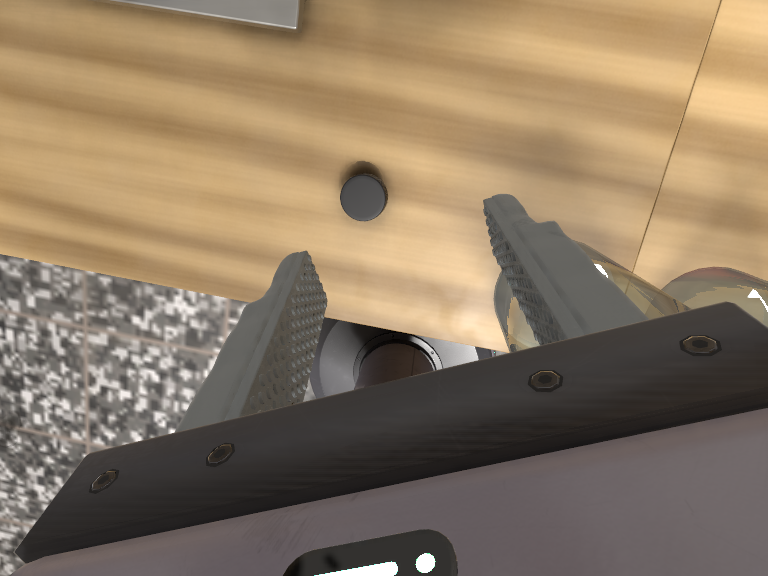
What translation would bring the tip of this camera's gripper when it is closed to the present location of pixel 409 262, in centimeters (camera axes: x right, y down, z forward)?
(1.3, -0.6, 17.4)

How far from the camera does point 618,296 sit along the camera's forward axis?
0.097 metres

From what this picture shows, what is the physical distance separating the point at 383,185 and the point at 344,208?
0.032 meters

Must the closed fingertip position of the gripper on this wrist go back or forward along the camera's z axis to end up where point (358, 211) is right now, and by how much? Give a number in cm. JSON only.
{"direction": "forward", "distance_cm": 15.1}

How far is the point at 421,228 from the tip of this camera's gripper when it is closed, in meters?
0.170

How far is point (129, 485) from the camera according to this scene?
0.243 feet

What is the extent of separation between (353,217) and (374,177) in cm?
3.2

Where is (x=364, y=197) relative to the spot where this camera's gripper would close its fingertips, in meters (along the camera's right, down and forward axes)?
(-0.020, -0.050, 0.148)

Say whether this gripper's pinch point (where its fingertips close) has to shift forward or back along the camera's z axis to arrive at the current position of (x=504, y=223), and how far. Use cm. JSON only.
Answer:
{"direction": "back", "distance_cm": 3.6}

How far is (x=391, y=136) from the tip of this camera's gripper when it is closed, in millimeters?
177

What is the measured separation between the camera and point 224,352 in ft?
0.419

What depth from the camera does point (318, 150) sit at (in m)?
0.344

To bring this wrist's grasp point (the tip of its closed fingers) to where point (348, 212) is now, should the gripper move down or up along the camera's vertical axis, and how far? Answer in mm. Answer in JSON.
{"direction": "up", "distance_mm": 40}

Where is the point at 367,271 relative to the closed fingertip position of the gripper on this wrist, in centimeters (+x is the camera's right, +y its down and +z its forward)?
(-1.9, 0.1, 17.9)

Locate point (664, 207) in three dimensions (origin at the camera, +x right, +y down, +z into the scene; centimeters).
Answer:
(19.4, -5.6, 32.8)

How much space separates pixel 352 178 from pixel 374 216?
0.100 feet

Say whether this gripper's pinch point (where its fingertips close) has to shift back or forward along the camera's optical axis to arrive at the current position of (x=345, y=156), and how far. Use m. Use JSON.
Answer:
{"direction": "forward", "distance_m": 0.158}

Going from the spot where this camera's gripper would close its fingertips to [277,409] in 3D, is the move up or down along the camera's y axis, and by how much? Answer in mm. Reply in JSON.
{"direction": "down", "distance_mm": 34}

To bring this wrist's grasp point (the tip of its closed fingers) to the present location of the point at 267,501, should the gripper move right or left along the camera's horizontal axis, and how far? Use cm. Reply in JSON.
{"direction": "left", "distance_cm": 2.2}

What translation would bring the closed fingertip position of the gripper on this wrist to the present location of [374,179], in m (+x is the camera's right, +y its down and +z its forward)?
(-0.013, -0.062, 0.144)
